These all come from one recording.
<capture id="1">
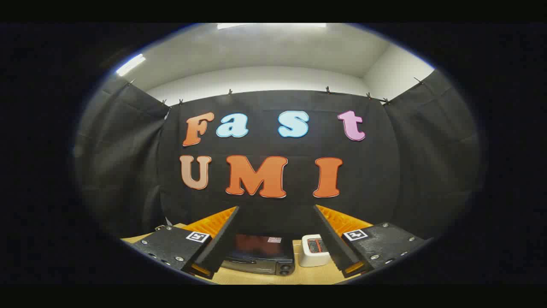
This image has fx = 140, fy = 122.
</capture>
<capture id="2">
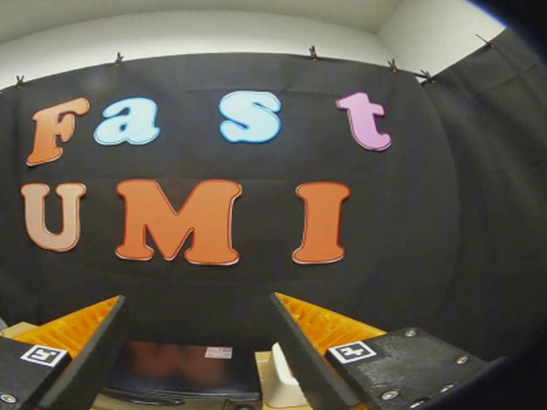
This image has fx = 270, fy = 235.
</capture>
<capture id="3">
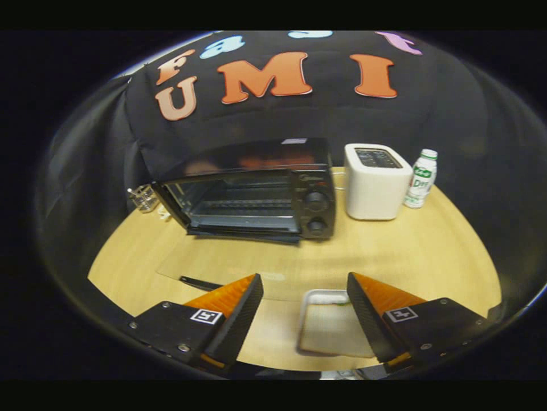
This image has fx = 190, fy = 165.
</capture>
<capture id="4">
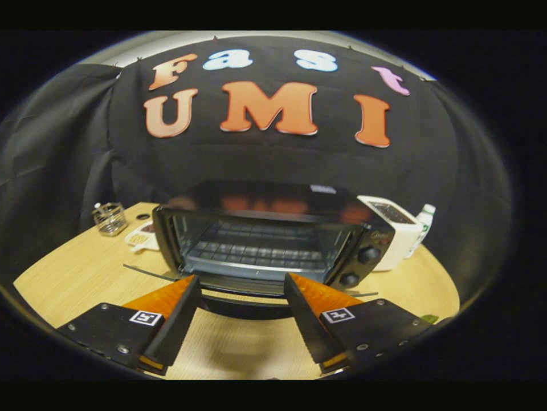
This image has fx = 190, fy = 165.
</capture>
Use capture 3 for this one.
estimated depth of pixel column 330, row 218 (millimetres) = 301
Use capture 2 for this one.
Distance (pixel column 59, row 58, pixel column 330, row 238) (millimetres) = 1991
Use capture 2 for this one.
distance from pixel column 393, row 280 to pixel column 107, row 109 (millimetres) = 1125
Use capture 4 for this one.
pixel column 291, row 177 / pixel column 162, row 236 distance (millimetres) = 503
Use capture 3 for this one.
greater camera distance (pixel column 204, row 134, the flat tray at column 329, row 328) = pixel column 204, row 134
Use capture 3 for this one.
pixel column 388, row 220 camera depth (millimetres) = 366
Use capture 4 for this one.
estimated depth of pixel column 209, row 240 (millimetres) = 416
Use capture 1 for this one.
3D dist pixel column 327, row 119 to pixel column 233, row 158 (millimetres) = 628
